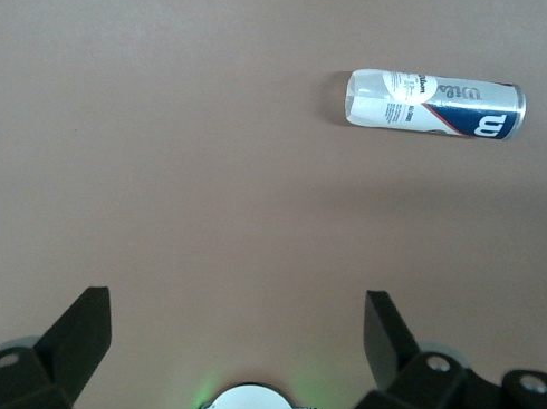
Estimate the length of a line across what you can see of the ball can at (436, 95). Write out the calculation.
True size ≈ 7.1 cm
Opposite edges: (433, 131), (438, 76)
Size in the image = √((438 - 433)² + (131 - 76)²) = 55 px
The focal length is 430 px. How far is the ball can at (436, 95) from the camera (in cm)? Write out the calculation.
Distance from the camera = focal length × true size / size in the image = 430 × 7.1 / 55 = 55.5 cm
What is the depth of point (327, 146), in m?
0.627
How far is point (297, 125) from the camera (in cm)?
62.2
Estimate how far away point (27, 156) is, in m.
0.639
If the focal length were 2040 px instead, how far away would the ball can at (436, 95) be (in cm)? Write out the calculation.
Distance from the camera = focal length × true size / size in the image = 2040 × 7.1 / 55 = 263.3 cm
